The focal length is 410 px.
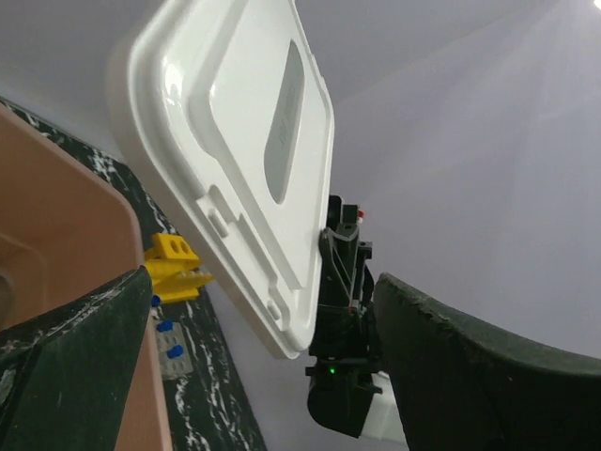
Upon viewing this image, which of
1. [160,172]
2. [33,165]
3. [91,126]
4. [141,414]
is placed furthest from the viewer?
[91,126]

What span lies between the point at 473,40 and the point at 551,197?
14.15 inches

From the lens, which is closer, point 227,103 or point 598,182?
point 227,103

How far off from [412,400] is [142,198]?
0.732 metres

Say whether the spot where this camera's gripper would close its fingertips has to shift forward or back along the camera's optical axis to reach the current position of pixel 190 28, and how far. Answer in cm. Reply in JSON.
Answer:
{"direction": "forward", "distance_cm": 2.1}

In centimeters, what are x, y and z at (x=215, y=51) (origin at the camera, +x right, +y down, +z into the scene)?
(-4.0, -8.2, 18.9)

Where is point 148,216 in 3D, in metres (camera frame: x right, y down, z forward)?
(-0.287, -0.017, 0.745)

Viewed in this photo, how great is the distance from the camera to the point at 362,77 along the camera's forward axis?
2.889 feet

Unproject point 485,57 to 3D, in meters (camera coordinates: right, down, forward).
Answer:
(0.375, -0.341, 0.857)

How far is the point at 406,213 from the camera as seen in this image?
32.79 inches

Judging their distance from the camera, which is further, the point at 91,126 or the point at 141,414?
the point at 91,126

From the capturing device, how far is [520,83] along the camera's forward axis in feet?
2.721

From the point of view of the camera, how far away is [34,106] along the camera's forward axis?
55.3cm

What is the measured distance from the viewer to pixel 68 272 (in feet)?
1.209

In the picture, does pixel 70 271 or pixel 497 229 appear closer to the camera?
pixel 70 271

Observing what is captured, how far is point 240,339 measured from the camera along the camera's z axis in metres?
0.842

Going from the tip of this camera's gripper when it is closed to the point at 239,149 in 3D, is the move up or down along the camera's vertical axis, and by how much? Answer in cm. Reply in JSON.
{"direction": "up", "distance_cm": 5.7}

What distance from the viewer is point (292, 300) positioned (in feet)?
0.760

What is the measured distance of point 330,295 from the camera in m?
0.349

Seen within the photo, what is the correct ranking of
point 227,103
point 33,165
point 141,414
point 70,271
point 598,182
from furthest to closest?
point 598,182
point 70,271
point 33,165
point 141,414
point 227,103

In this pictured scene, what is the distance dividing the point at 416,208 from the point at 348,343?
48.5 cm

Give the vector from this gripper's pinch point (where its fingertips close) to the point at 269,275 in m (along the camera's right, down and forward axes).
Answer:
(-0.001, 0.007, 0.067)

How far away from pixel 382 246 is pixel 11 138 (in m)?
0.675

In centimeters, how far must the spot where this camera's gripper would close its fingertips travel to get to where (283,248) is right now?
8.4

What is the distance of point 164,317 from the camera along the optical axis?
63.5 centimetres

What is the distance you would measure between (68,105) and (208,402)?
1.684ft

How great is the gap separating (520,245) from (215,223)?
0.748 metres
